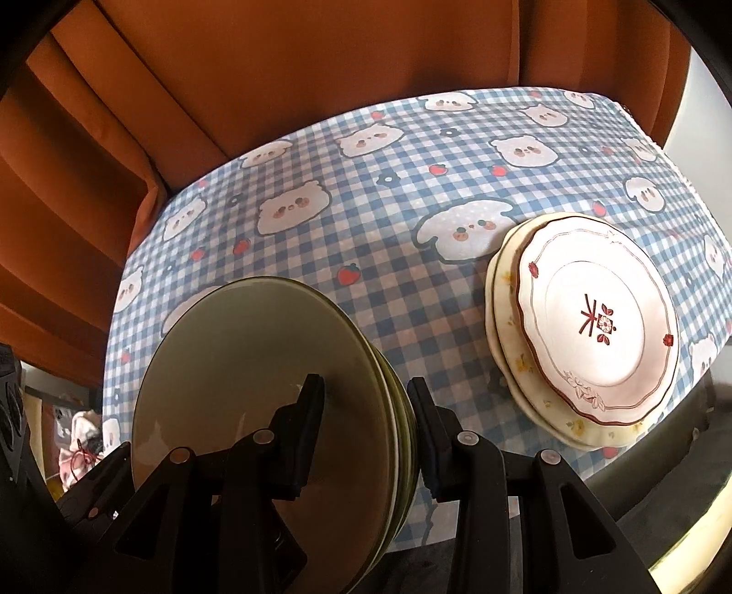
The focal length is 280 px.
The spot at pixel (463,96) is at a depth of 37.2 cm.
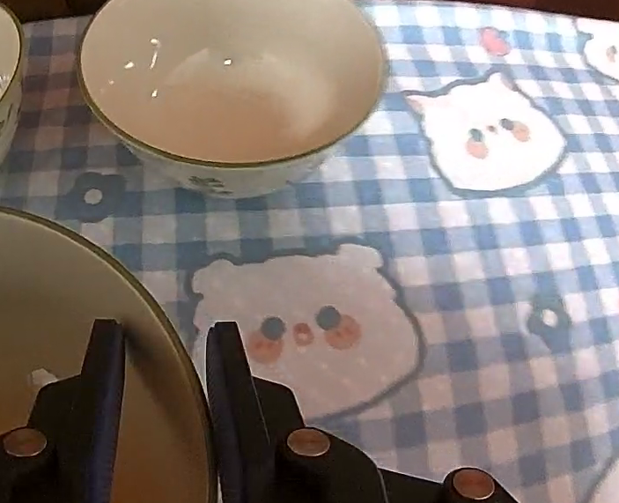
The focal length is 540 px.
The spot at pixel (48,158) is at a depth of 24.6 cm.
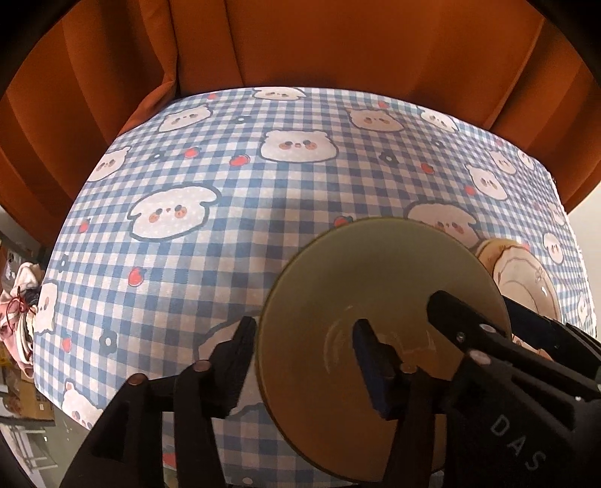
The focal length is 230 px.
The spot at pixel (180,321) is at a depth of 17.7 cm.
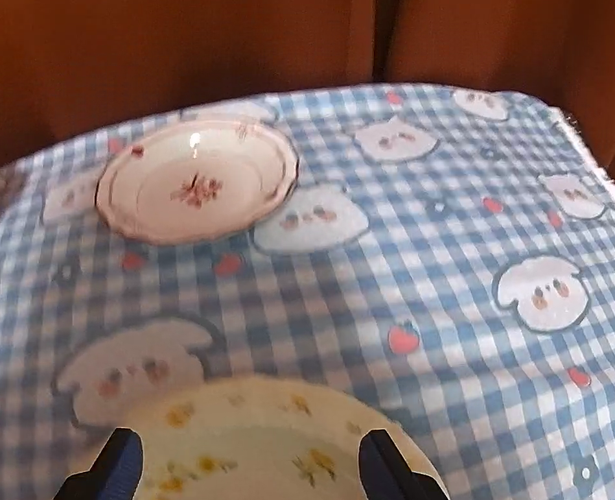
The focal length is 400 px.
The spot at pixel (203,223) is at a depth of 31.9 cm.
